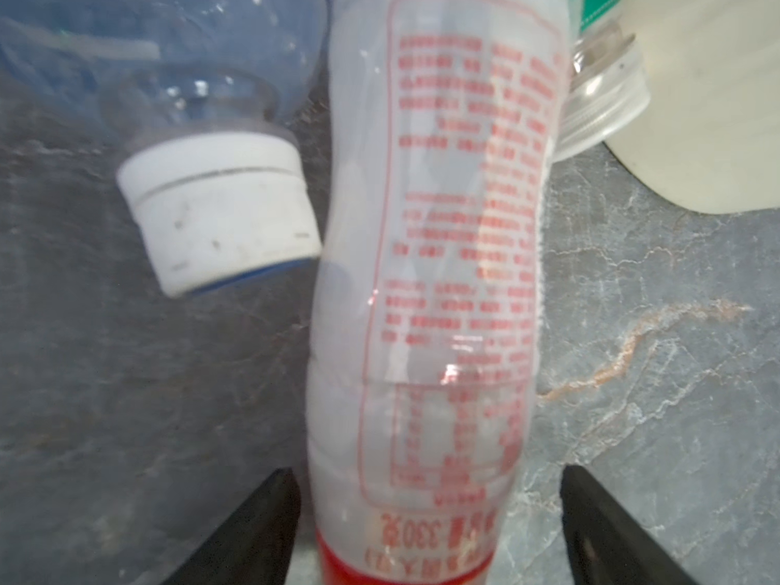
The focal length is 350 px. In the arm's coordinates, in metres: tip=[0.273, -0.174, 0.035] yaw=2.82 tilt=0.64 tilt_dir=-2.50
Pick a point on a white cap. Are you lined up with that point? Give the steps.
White cap: pixel (214, 189)
Going straight down, the gripper lands at: (420, 493)
Error right in the image ≈ -0.046 m
Error up in the image ≈ 0.065 m
Image right, in the arm's axes = (cos(yaw), sin(yaw)) = (cos(2.82), sin(2.82)) = (-0.949, 0.316)
Image up, in the arm's axes = (-sin(yaw), cos(yaw)) = (-0.316, -0.949)
Move = error right × image right + error up × image up = -0.046 × (-0.949, 0.316) + 0.065 × (-0.316, -0.949) = (0.023, -0.076) m
Goal = tip + move = (0.273, -0.174) + (0.023, -0.076) = (0.296, -0.250) m
Length of the move = √(0.023² + (-0.076)²) = 0.079 m
Lined up (within 0.02 m)? 0.079 ≥ 0.02, so no
